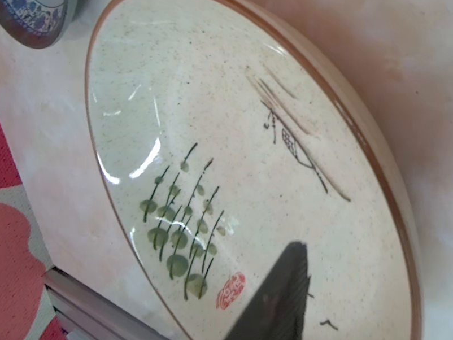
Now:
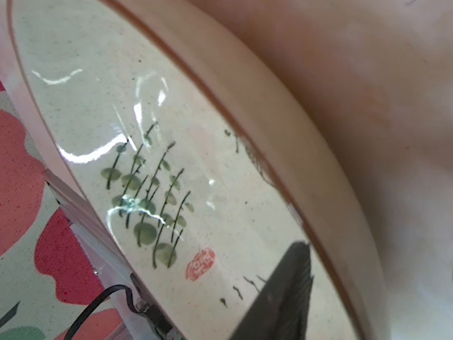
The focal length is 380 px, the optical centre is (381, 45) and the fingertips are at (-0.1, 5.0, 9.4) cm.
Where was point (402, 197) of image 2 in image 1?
[417, 142]
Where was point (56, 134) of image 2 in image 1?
[104, 165]
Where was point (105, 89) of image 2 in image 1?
[152, 119]
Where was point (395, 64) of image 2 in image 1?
[401, 23]
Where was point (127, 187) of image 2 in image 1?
[163, 218]
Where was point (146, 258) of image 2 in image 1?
[177, 291]
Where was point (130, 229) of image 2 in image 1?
[163, 261]
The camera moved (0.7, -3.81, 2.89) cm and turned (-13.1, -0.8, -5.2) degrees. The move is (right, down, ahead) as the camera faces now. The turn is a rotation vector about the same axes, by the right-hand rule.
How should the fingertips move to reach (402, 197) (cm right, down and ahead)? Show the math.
Same point in image 1: (417, 142)
Lens distortion: small
With the camera's turn undone = (417, 142) rotated by (13.1, 0.8, 5.2) degrees = (416, 56)
Parallax in y = 56 − 197 = -141 px
Pixels from centre = 56 − 45 = 11 px
Depth = (focal length × move down − pixels from centre × move ahead) / parallax = (380 × (-3.81) − 11 × 2.89) / (-141) = (-1447.8 − 31.79) / (-141) = -1479.59 / (-141) = 10.5 cm
Right of the camera ≈ 0.6 cm
Down from the camera ≈ 4.0 cm
From the fingertips = (right, down, depth) − fingertips = (0.6, 4.0, 10.5) − (-0.1, 5.0, 9.4) = (0.7, -1.0, 1.1) cm
Between the fingers? maybe
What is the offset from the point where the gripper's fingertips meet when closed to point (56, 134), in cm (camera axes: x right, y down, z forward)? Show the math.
Same point in image 1: (104, 165)
Lens distortion: small
With the camera's turn undone = (104, 165) rotated by (13.1, 0.8, 5.2) degrees = (116, 50)
Parallax in y = 50 − 134 = -84 px
Pixels from centre = 50 − 45 = 5 px
Depth = (focal length × move down − pixels from centre × move ahead) / parallax = (380 × (-3.81) − 5 × 2.89) / (-84) = (-1447.8 − 14.45) / (-84) = -1462.25 / (-84) = 17.4 cm
Right of the camera ≈ -14.9 cm
Down from the camera ≈ 3.8 cm
From the fingertips = (right, down, depth) − fingertips = (-14.9, 3.8, 17.4) − (-0.1, 5.0, 9.4) = (-14.8, -1.2, 8.0) cm
Between the fingers? no
